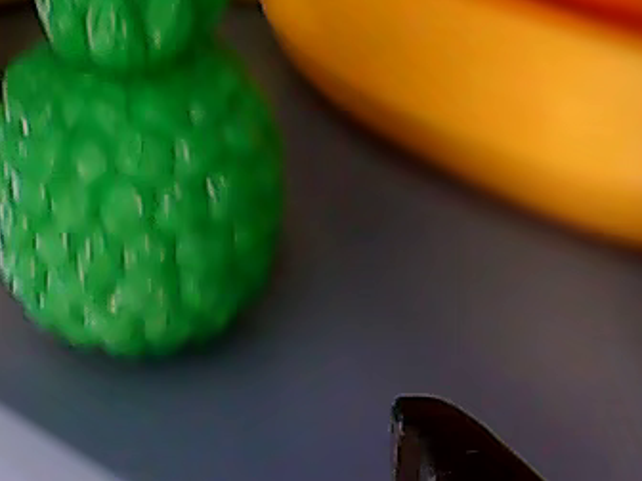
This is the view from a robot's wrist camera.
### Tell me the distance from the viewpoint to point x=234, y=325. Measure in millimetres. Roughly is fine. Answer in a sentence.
The scene depth at point x=234, y=325 is 188 mm.

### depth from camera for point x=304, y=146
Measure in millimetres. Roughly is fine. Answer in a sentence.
Relative to the camera, point x=304, y=146 sits at a depth of 233 mm.

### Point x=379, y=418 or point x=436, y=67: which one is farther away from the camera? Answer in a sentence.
Checking point x=379, y=418 against point x=436, y=67, the farther from the camera turns out to be point x=436, y=67.

